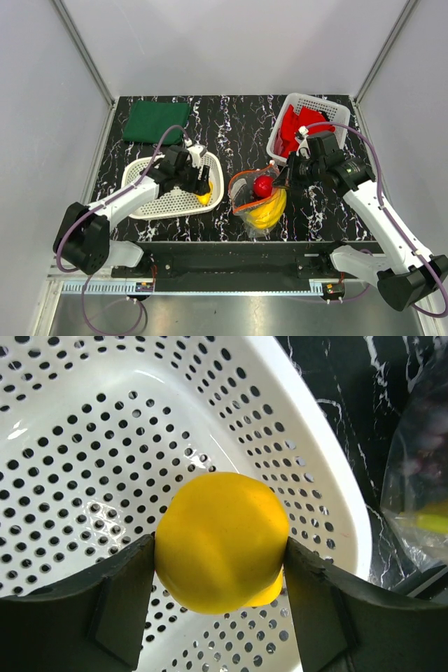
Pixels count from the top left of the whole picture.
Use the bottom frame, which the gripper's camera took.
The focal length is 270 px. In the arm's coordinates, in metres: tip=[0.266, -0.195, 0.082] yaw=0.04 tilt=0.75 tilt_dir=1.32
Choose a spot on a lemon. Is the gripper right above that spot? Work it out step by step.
Lemon: at (220, 538)
Going straight down, the gripper lands at: (221, 542)
Gap right in the image: about -0.006 m
Gap up in the image: about 0.008 m
Image right, in the arm's axes = (cos(yaw), sin(yaw)) = (cos(0.04), sin(0.04)) = (0.999, 0.040)
Image up, in the arm's axes = (-sin(yaw), cos(yaw)) = (-0.040, 0.999)
Move = gap right * image right + gap up * image up = -0.006 * (0.999, 0.040) + 0.008 * (-0.040, 0.999) = (-0.006, 0.008) m
New position = tip + move = (0.266, -0.195) + (-0.006, 0.008) = (0.260, -0.187) m
Distance to move = sqrt((-0.006)^2 + 0.008^2) = 0.010 m
Lined up (within 0.02 m)? 0.010 < 0.02, so yes
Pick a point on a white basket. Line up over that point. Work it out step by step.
White basket: at (301, 455)
Going straight down, the gripper lands at: (221, 542)
Gap right in the image: about 0.044 m
Gap up in the image: about 0.048 m
Image right, in the arm's axes = (cos(yaw), sin(yaw)) = (cos(0.04), sin(0.04)) = (0.999, 0.040)
Image up, in the arm's axes = (-sin(yaw), cos(yaw)) = (-0.040, 0.999)
Move = gap right * image right + gap up * image up = 0.044 * (0.999, 0.040) + 0.048 * (-0.040, 0.999) = (0.042, 0.050) m
New position = tip + move = (0.266, -0.195) + (0.042, 0.050) = (0.308, -0.145) m
Distance to move = sqrt(0.042^2 + 0.050^2) = 0.065 m
Lined up already (within 0.02 m)? 0.065 >= 0.02, so no
